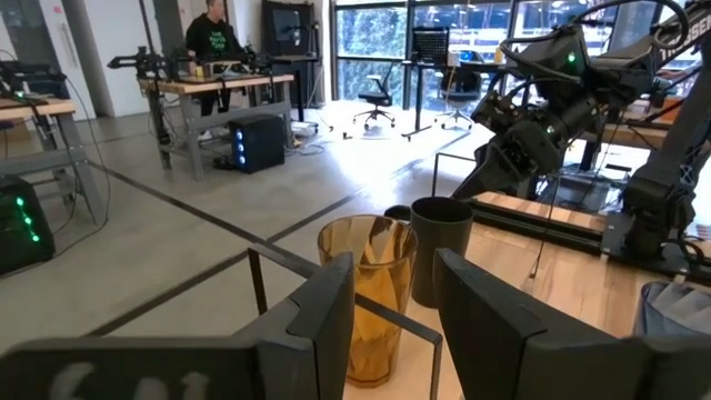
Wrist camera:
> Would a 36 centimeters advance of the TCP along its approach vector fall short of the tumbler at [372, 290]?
no
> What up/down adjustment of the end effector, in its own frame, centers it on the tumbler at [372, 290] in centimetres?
down by 10.9 centimeters
